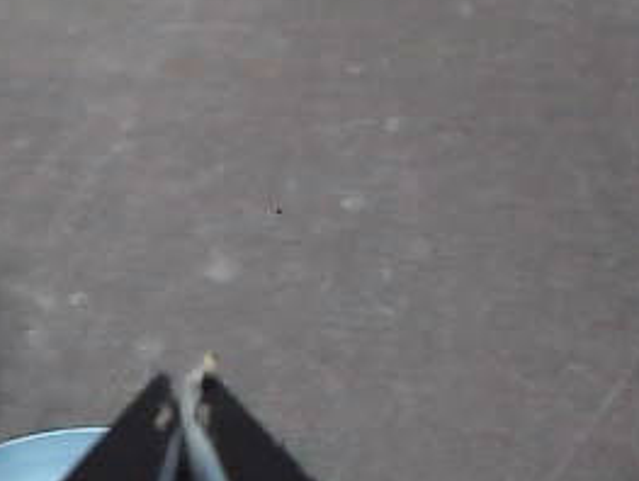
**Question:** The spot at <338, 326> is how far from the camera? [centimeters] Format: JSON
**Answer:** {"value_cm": 52.6}

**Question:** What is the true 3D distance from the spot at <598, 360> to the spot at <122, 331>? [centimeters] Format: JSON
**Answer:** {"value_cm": 21.8}

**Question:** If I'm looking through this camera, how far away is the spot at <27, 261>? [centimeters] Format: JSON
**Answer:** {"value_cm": 57.1}

